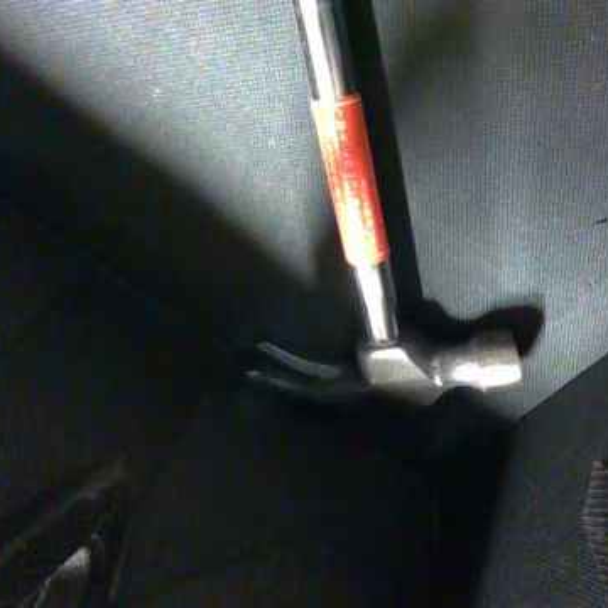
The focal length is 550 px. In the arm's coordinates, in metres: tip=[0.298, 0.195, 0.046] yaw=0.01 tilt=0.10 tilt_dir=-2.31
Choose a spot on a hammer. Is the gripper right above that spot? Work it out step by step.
Hammer: pixel (412, 370)
Where the gripper would land: (371, 347)
Offset right in the picture ≈ 0.011 m
Offset up in the picture ≈ -0.006 m
Picture right, in the arm's axes = (cos(yaw), sin(yaw)) = (cos(0.01), sin(0.01)) = (1.000, 0.010)
Picture up, in the arm's axes = (-sin(yaw), cos(yaw)) = (-0.010, 1.000)
Move = offset right × picture right + offset up × picture up = 0.011 × (1.000, 0.010) + (-0.006) × (-0.010, 1.000) = (0.011, -0.006) m
New position = tip + move = (0.298, 0.195) + (0.011, -0.006) = (0.309, 0.189) m
Distance to move = √(0.011² + (-0.006)²) = 0.013 m
Lined up (within 0.02 m)? 0.013 < 0.02, so yes
